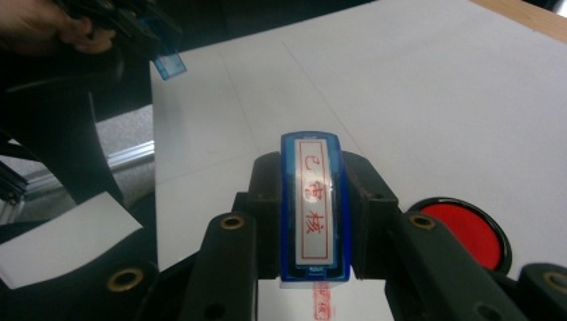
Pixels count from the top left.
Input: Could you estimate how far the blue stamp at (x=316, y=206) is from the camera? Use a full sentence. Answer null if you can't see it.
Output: Looking through the camera, the blue stamp at (x=316, y=206) is about 8.0 cm away.
